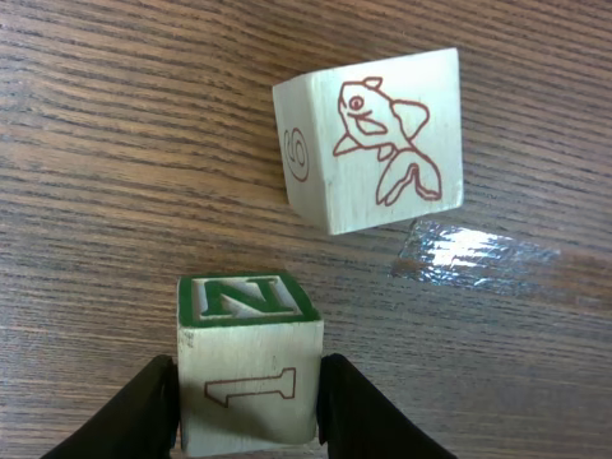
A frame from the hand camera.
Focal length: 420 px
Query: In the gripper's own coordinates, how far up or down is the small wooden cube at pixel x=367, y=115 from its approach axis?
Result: 6cm up.
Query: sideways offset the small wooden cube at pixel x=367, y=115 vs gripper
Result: 2cm to the right.
